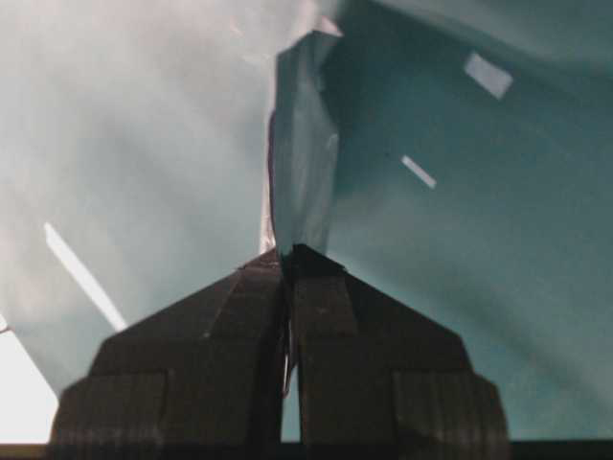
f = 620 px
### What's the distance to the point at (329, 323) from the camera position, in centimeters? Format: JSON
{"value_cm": 9.8}

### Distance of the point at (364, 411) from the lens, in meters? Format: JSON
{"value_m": 0.077}

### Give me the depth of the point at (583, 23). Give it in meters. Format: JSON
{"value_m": 0.214}

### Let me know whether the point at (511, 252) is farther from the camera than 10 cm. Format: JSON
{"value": true}

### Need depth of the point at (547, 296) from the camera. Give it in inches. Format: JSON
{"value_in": 9.4}

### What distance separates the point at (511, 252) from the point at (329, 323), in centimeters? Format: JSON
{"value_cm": 16.5}

